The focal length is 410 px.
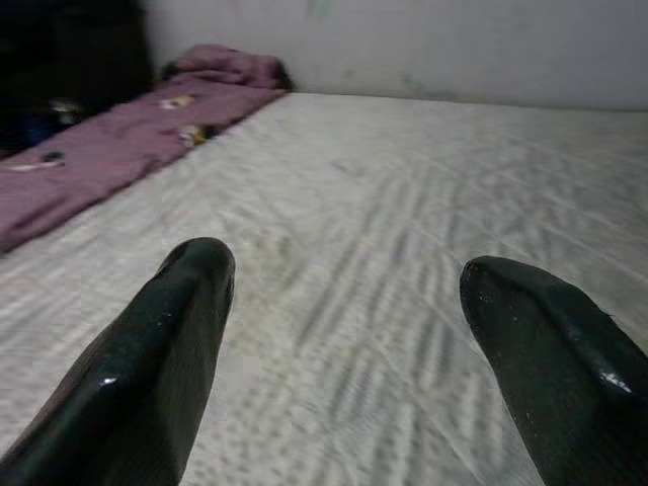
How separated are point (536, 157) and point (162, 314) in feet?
3.242

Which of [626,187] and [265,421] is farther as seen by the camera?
[626,187]

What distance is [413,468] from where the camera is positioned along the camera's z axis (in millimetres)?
364

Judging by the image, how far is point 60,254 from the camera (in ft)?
2.247

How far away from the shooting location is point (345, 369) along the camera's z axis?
1.498ft

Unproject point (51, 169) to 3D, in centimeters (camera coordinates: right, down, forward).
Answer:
(-63.0, -16.9, 93.7)

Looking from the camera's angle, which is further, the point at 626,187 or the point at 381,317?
the point at 626,187

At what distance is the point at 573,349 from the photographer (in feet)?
0.207

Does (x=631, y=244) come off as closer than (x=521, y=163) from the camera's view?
Yes

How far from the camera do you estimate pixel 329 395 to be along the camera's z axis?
431 millimetres

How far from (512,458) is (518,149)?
2.476 ft

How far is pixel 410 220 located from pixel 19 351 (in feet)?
1.934

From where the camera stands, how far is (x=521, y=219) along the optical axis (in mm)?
700

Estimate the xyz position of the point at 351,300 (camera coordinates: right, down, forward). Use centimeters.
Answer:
(3.5, 7.7, 54.9)

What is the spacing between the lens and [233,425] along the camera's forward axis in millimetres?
406

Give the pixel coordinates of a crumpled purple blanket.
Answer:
(122, 133)

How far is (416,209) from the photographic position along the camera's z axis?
741 mm
